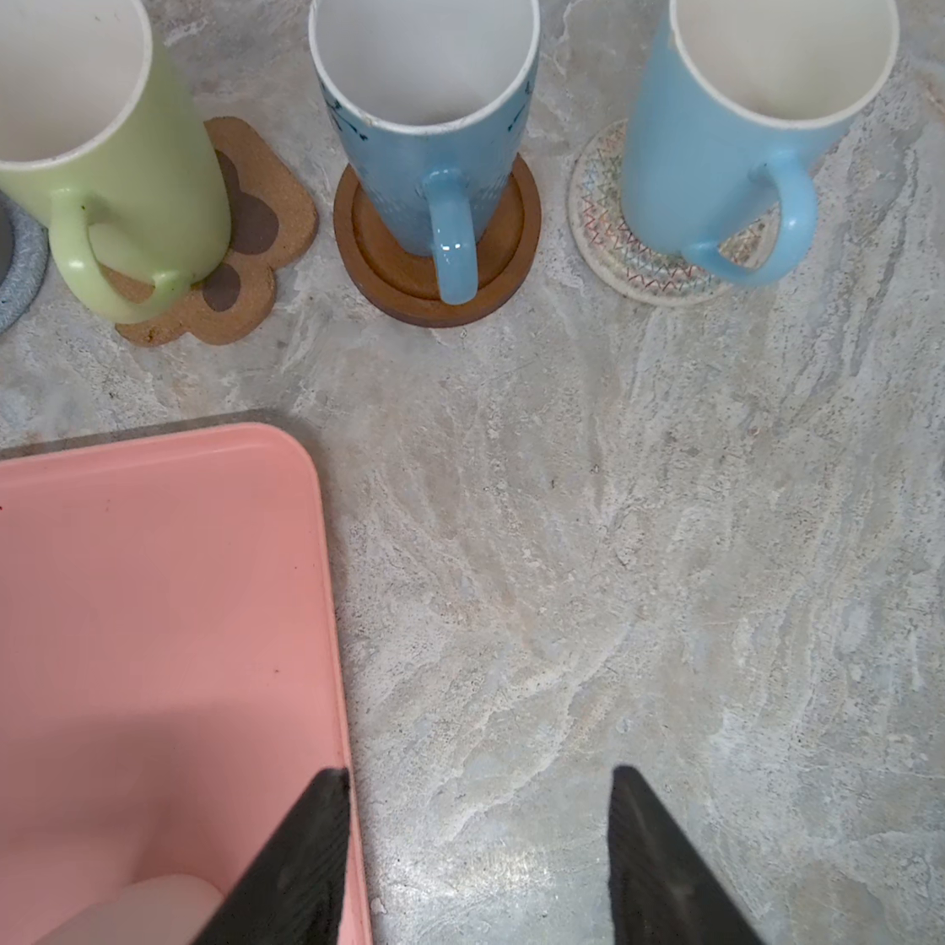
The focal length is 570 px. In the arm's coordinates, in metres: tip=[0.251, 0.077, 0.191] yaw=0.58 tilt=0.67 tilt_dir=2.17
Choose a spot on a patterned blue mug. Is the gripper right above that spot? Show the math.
Patterned blue mug: at (423, 14)
Where the gripper would land: (466, 673)
Error right in the picture: about -0.015 m
Error up in the picture: about 0.248 m
Picture right, in the arm's axes = (cos(yaw), sin(yaw)) = (cos(0.58), sin(0.58)) = (0.836, 0.548)
Picture up, in the arm's axes = (-sin(yaw), cos(yaw)) = (-0.548, 0.836)
Move = error right * picture right + error up * picture up = -0.015 * (0.836, 0.548) + 0.248 * (-0.548, 0.836) = (-0.148, 0.199) m
New position = tip + move = (0.251, 0.077) + (-0.148, 0.199) = (0.103, 0.276) m
Distance to move = sqrt((-0.148)^2 + 0.199^2) = 0.248 m
Lined up (within 0.02 m)? 0.248 >= 0.02, so no
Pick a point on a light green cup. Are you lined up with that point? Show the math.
Light green cup: at (52, 95)
Where the gripper would land: (466, 673)
Error right in the picture: about -0.170 m
Error up in the picture: about 0.226 m
Picture right, in the arm's axes = (cos(yaw), sin(yaw)) = (cos(0.58), sin(0.58)) = (0.836, 0.548)
Picture up, in the arm's axes = (-sin(yaw), cos(yaw)) = (-0.548, 0.836)
Move = error right * picture right + error up * picture up = -0.170 * (0.836, 0.548) + 0.226 * (-0.548, 0.836) = (-0.266, 0.096) m
New position = tip + move = (0.251, 0.077) + (-0.266, 0.096) = (-0.015, 0.173) m
Distance to move = sqrt((-0.266)^2 + 0.096^2) = 0.283 m
Lined up (within 0.02 m)? 0.283 >= 0.02, so no
